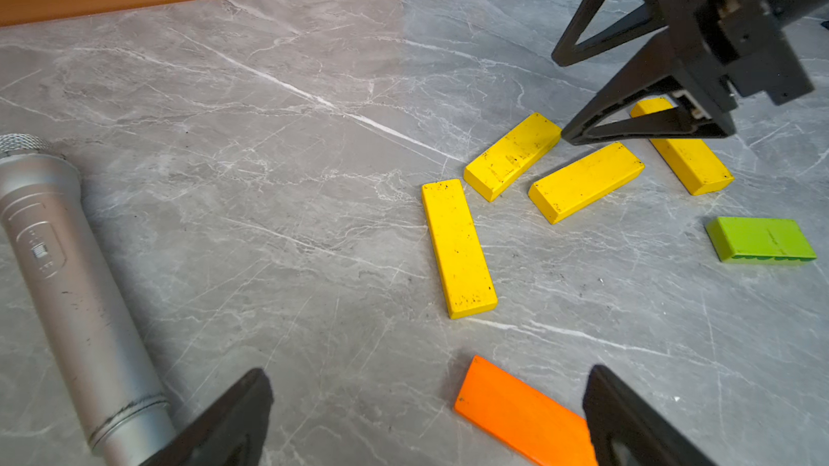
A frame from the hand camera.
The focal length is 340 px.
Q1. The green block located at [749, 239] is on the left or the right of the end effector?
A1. right

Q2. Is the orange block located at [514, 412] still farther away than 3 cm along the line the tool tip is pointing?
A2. yes

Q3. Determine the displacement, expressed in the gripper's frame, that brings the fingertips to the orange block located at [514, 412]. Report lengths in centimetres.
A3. right by 4.4, down by 9.1, forward by 4.9

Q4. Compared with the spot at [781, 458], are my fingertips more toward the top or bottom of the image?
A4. top

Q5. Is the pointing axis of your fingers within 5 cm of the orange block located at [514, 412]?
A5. no

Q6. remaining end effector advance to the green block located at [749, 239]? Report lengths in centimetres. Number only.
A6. 13.8

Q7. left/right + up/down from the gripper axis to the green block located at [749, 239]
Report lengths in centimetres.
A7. right by 22.4, down by 5.1

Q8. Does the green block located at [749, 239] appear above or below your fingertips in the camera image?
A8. above

